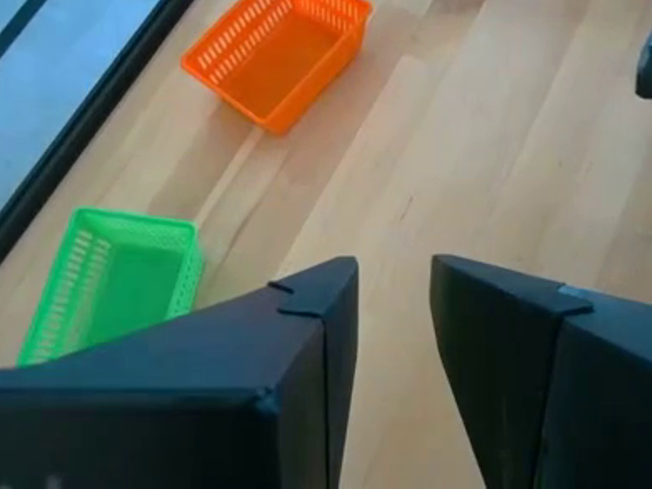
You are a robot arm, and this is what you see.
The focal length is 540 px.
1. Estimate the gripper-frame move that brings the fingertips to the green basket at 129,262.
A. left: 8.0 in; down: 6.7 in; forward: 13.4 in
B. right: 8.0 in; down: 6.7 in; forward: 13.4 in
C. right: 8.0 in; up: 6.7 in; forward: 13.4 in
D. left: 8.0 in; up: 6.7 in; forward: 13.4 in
A
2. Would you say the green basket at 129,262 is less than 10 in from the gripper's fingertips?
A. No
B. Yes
A
